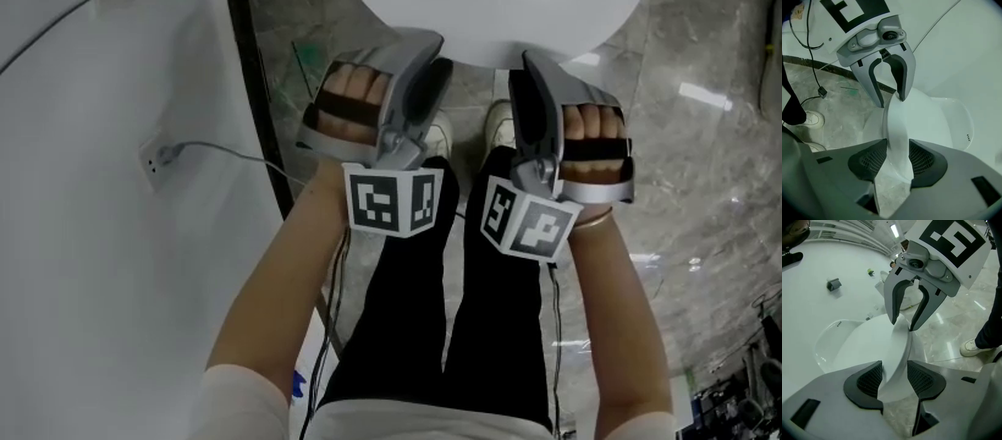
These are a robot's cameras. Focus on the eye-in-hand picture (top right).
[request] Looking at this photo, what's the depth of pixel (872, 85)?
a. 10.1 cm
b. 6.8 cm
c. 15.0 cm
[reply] a. 10.1 cm
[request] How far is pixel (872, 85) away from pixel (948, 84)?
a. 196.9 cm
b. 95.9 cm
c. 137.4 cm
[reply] b. 95.9 cm
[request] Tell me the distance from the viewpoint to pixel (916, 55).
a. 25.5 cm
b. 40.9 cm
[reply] b. 40.9 cm
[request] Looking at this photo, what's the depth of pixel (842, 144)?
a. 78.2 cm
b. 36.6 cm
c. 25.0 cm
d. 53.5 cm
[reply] b. 36.6 cm
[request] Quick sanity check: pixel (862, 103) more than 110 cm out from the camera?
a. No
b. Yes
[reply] a. No
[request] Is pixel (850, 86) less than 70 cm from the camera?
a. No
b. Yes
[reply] b. Yes
